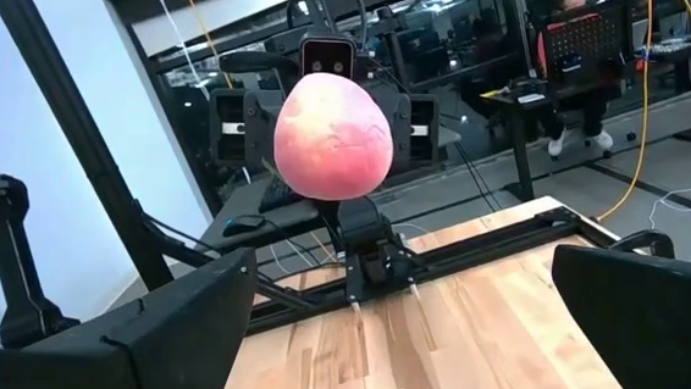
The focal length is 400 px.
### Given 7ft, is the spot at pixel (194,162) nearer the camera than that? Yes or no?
no

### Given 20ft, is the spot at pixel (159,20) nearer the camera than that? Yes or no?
yes

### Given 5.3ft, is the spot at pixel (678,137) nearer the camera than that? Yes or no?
no

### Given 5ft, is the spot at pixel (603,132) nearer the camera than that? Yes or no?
no

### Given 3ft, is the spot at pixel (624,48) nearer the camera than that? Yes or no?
no

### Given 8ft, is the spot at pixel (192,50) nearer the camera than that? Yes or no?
no

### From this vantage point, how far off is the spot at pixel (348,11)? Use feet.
10.3ft

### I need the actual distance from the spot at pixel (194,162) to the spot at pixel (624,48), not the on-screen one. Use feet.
10.6ft

